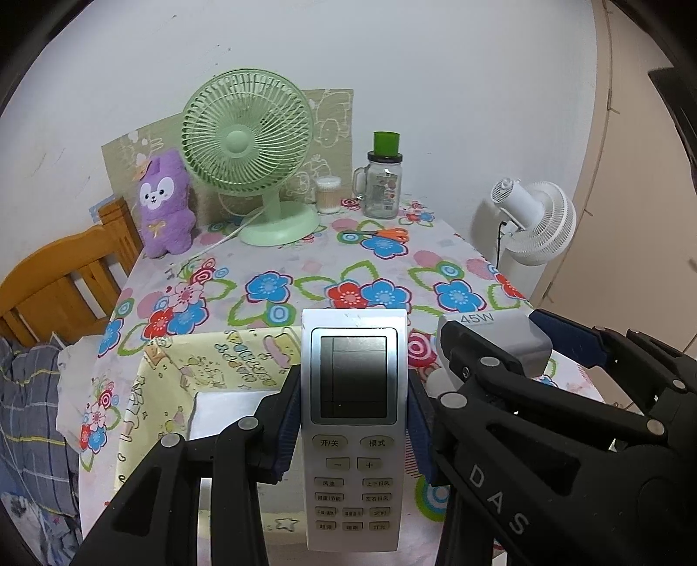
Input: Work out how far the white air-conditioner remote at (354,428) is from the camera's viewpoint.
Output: 9.7 centimeters
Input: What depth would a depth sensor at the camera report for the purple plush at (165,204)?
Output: 41.1 centimeters
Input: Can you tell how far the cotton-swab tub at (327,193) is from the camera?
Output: 54.5 centimeters
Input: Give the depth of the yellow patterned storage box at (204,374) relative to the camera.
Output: 23.0 centimeters
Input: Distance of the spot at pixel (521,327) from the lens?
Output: 12.8 centimeters
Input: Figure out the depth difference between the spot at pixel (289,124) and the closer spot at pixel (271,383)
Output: 6.0 centimeters
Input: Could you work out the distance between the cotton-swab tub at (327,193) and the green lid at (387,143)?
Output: 17.1 centimeters
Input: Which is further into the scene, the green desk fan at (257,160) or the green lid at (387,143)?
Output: the green lid
